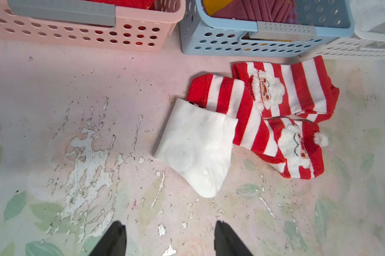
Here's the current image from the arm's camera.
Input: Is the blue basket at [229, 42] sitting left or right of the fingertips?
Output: right
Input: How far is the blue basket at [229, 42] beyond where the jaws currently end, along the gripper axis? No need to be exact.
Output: about 8 inches
